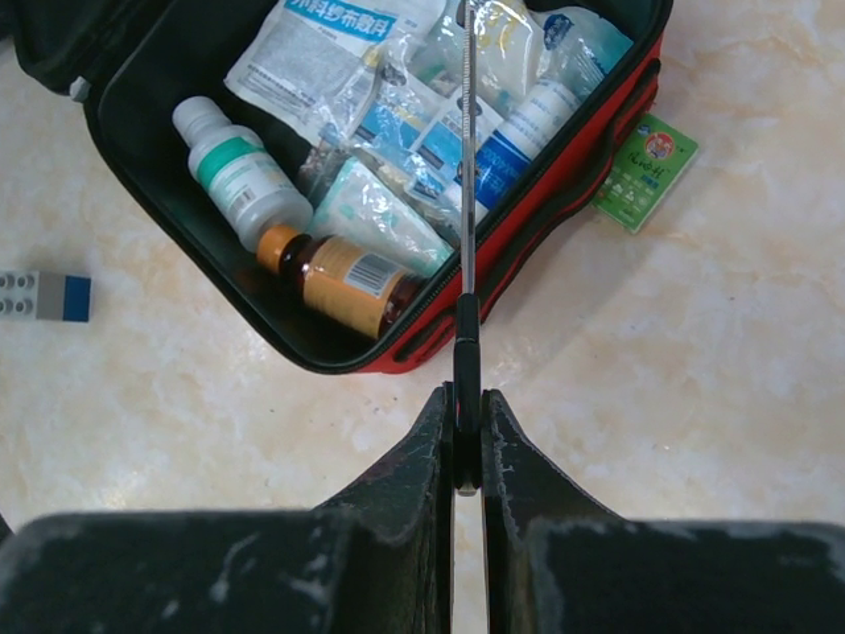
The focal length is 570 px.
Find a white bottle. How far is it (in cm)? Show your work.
Position in the image: (259, 201)
Opposite edges: (207, 191), (264, 151)
Size in pixels = sqrt((264 - 207)^2 + (191 - 151)^2) = 70 px
Physical size: about 4.0 cm
Depth = focal length * physical size / size in pixels = 570 * 4.0 / 70 = 32.6 cm
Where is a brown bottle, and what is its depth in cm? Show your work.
Position in the image: (357, 287)
Opposite edges: (318, 309), (351, 243)
Size in pixels = sqrt((351 - 318)^2 + (309 - 243)^2) = 74 px
Physical size: about 4.0 cm
Depth = focal length * physical size / size in pixels = 570 * 4.0 / 74 = 30.8 cm
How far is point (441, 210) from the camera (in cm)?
31.5
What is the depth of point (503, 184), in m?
0.286
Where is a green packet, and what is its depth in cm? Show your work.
Position in the image: (656, 152)
Opposite edges: (613, 217), (673, 128)
Size in pixels = sqrt((673 - 613)^2 + (217 - 128)^2) = 107 px
Physical size: about 5.8 cm
Depth = focal length * physical size / size in pixels = 570 * 5.8 / 107 = 30.9 cm
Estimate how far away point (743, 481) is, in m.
0.306
